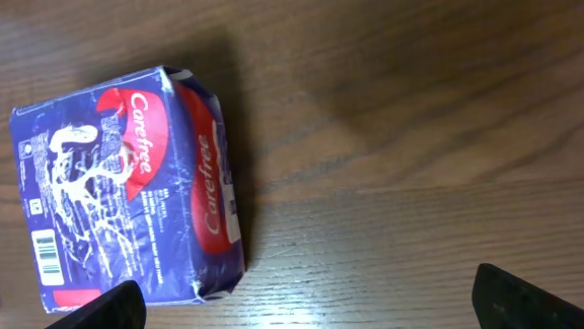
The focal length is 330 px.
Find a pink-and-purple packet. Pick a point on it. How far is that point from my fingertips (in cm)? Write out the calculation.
Where the fingertips would meet: at (298, 302), depth ≈ 9.5 cm
Pink-and-purple packet: at (125, 179), depth ≈ 16.9 cm
Ahead = object depth − fingertip depth = 16.9 − 9.5 = 7.4 cm
Right of the fingertips ≈ -9.0 cm
Down from the fingertips ≈ -3.6 cm
Distance = √(ahead² + right² + down²) = √(7.4² + (-9.0)² + (-3.6)²) = 12.2 cm
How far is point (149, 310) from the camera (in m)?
0.24
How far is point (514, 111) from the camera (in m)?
0.18
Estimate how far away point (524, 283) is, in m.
0.08
